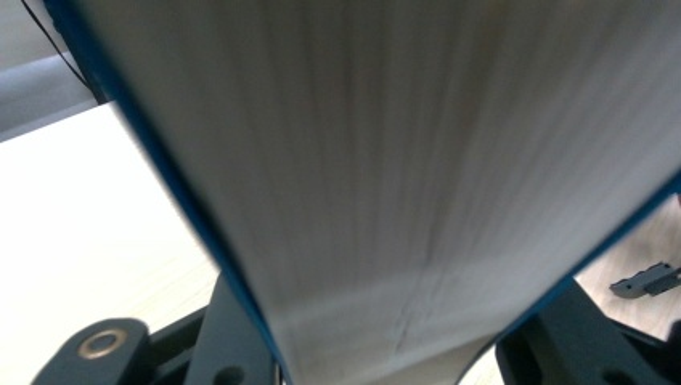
I want to know how far the spot at pixel (63, 167) is from the camera. (Unit: metres)

The camera is 0.329 meters from the spot at pixel (63, 167).

I want to know how far the spot at pixel (640, 236) is from the camera. (Unit: metres)

The camera is 0.313 meters from the spot at pixel (640, 236).

I want to know how far the spot at pixel (641, 344) is from the camera. (Unit: metres)

The camera is 0.062 meters from the spot at pixel (641, 344).

I want to know how far the spot at pixel (44, 61) is from the camera. (Unit: metres)

The camera is 1.321 meters from the spot at pixel (44, 61).

